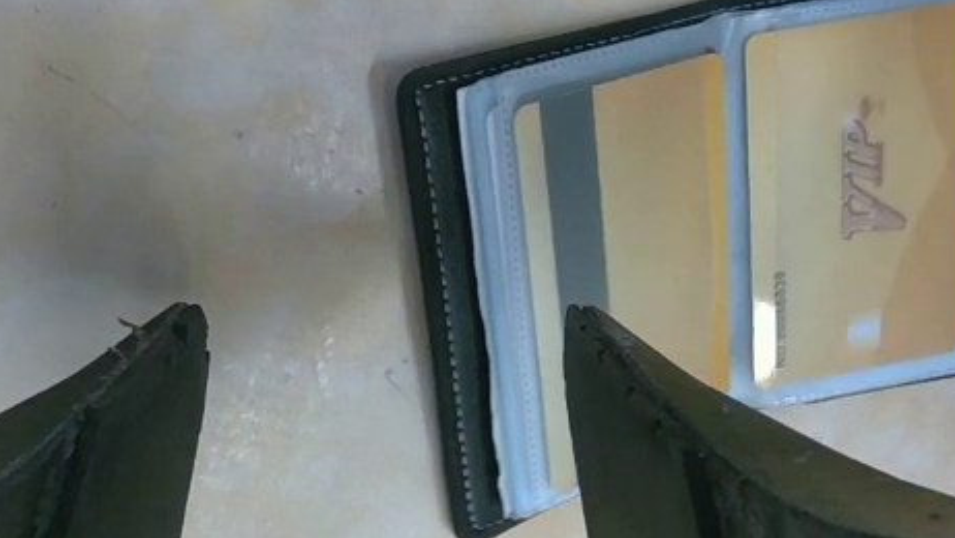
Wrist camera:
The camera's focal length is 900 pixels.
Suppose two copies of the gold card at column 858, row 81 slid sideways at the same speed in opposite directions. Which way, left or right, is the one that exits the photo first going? Right
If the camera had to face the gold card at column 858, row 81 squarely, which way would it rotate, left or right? Right
